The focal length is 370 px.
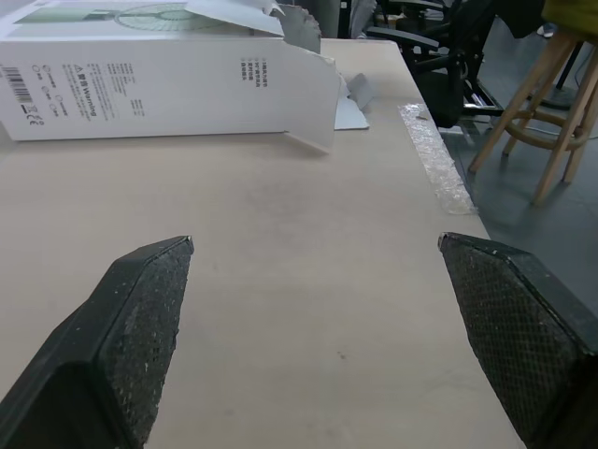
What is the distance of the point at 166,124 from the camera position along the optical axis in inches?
12.82

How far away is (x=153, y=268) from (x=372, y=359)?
136 millimetres

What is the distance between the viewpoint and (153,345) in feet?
0.237

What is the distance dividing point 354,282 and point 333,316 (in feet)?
0.092

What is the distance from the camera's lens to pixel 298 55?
1.003ft

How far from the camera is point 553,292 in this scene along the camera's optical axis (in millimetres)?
66

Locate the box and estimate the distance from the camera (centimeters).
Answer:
(167, 84), 30.6 centimeters

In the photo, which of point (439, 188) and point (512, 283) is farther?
point (439, 188)

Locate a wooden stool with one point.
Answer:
(552, 104)

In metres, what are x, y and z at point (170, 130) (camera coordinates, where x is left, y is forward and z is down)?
(0.115, 0.329, -0.084)

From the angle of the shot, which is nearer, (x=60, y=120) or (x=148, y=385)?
(x=148, y=385)

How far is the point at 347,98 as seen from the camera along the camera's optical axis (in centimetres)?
42.0

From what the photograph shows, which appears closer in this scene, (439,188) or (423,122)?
(439,188)

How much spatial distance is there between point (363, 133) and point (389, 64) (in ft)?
0.751

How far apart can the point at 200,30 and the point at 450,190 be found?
24.4 cm

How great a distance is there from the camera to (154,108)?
31.6 cm

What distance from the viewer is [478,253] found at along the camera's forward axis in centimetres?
8.3

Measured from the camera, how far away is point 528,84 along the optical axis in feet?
4.891

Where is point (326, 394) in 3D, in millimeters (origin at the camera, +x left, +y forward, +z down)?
(-13, 167, 78)
